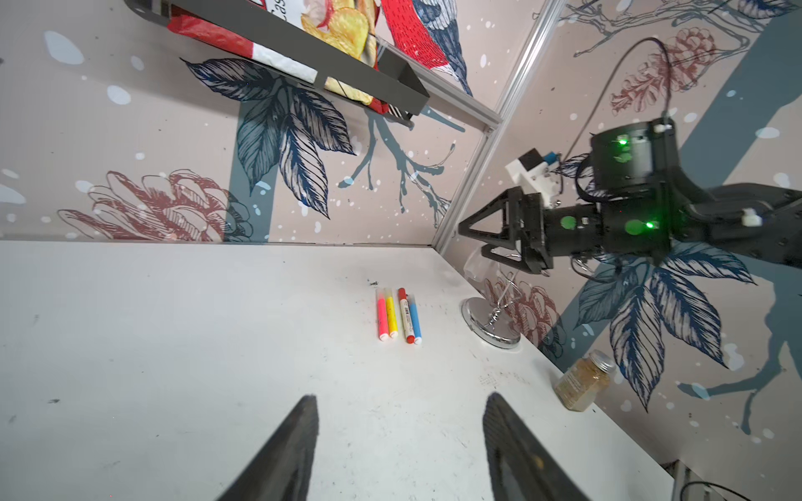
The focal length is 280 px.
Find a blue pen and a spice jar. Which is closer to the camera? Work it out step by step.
Blue pen: pixel (413, 307), depth ≈ 60.7 cm
Spice jar: pixel (586, 378), depth ≈ 53.0 cm
Comparison: 53.0 < 60.7
Closer: spice jar
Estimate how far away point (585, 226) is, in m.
0.315
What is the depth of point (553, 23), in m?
0.732
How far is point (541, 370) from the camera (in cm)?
62.0
